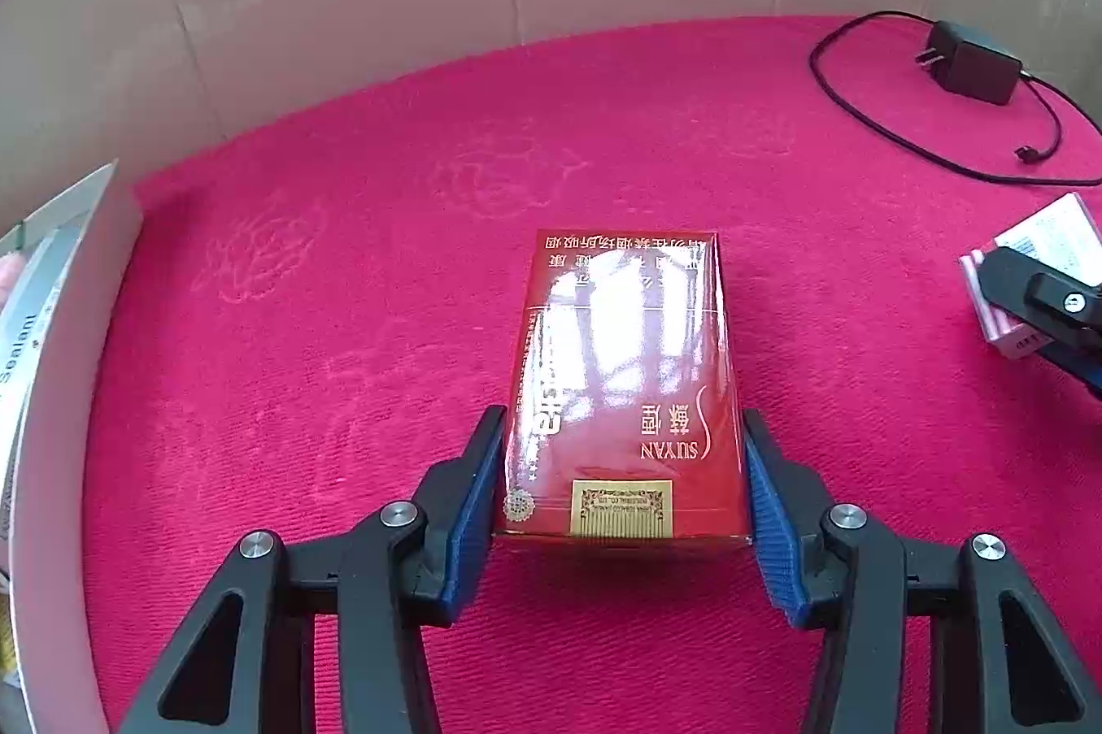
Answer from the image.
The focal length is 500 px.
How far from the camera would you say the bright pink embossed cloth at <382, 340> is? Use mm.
The bright pink embossed cloth at <382, 340> sits about 137 mm away.
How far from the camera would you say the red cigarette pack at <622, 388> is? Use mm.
The red cigarette pack at <622, 388> sits about 105 mm away.
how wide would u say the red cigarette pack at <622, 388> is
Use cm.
4.9 cm or so.
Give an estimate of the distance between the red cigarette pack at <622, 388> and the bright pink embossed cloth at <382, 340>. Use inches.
Roughly 3.1 in.
